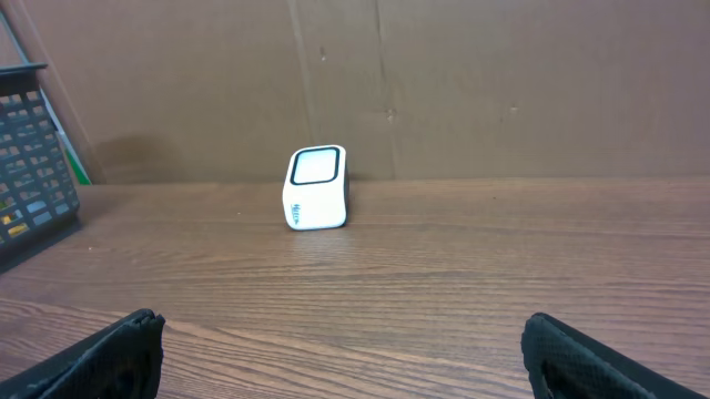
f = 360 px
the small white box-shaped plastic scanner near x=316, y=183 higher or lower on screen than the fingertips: higher
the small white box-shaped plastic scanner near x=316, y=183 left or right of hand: left
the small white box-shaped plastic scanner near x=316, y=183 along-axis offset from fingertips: 407 mm
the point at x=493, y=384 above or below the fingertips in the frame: below
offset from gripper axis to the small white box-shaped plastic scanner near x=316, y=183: 53 mm to the left / 125 mm down
